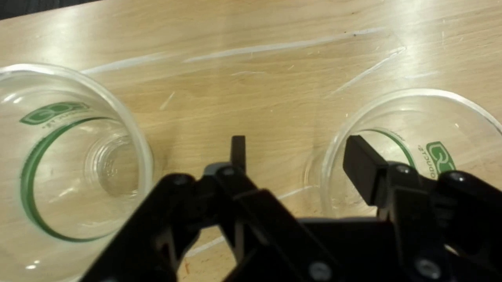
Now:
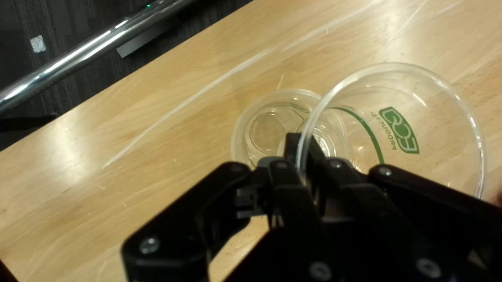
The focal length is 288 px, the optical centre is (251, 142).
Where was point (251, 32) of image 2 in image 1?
[149, 27]
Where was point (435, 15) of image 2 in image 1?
[403, 78]
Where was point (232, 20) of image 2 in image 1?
[130, 4]
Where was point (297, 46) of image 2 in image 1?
[205, 62]
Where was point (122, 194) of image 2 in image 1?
out of view
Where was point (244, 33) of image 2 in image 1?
[140, 24]
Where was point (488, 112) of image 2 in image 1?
hidden
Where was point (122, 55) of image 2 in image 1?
hidden
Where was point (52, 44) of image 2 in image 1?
hidden
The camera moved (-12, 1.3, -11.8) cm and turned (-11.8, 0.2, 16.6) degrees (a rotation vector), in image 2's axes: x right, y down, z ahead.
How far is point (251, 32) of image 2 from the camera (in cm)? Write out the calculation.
Same point in image 1: (149, 27)
Lens distortion: small
Without the rotation = (149, 27) rotated by (11.8, -0.2, -16.6) degrees = (97, -9)
Disparity in x = 97 - 251 = -154 px
Pixels from centre = 97 - 251 = -154 px
Depth = (focal length * move right - pixels from centre * move ahead) / disparity = (288 * (-12) - (-154) * (-11.8)) / (-154) = (-3456 - 1817.2) / (-154) = -5273.2 / (-154) = 34.2 cm
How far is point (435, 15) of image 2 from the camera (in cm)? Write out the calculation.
Same point in image 1: (403, 78)
Lens distortion: small
Without the rotation = (403, 78) rotated by (11.8, -0.2, -16.6) degrees = (379, -33)
Disparity in x = 379 - 435 = -56 px
Pixels from centre = 379 - 251 = 128 px
Depth = (focal length * move right - pixels from centre * move ahead) / disparity = (288 * (-12) - 128 * (-11.8)) / (-56) = (-3456 - (-1510.4)) / (-56) = -1945.6 / (-56) = 34.7 cm
